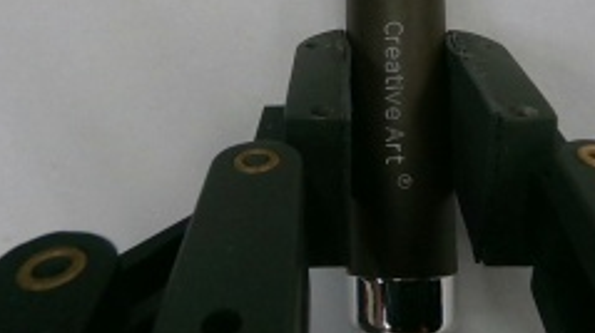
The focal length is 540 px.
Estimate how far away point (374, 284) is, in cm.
7.8
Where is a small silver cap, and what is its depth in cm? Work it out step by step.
Pixel: (399, 306)
Edges: (352, 308), (451, 308)
Apparent span = 451 - 352 = 99 px
True span: about 1.5 cm
Distance from the camera = focal length * true span / apparent span = 540 * 1.5 / 99 = 8.2 cm
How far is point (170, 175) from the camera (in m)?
0.114
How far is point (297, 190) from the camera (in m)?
0.064
